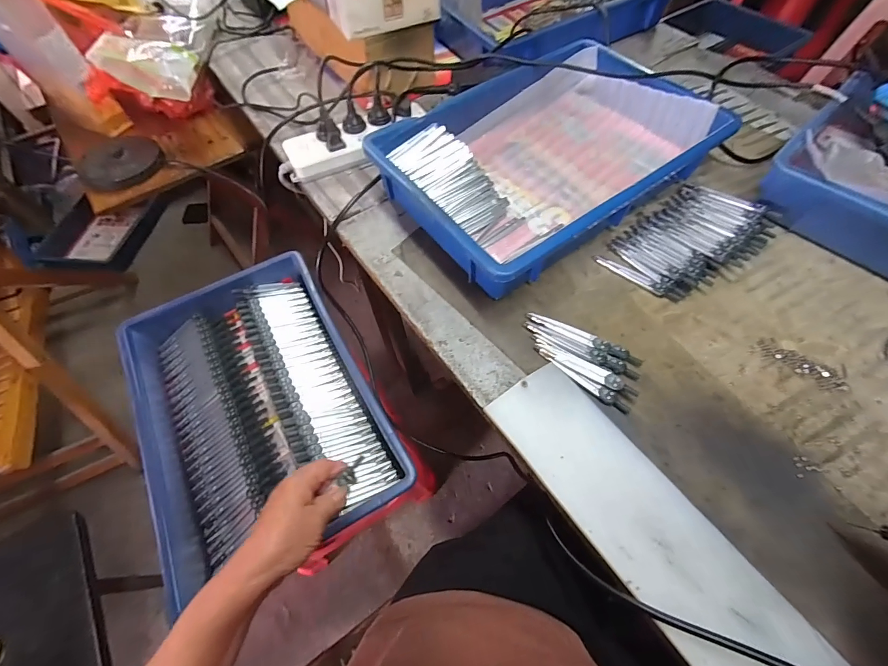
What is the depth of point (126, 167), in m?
0.733
